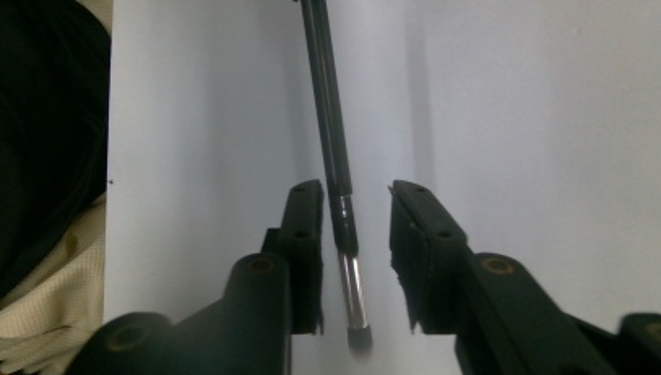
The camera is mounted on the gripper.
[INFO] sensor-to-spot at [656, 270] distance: 15 cm
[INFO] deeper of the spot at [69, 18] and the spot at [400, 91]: The spot at [69, 18]
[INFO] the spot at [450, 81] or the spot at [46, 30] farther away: The spot at [46, 30]
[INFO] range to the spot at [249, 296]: 6 cm
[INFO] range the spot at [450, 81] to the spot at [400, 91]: 2 cm
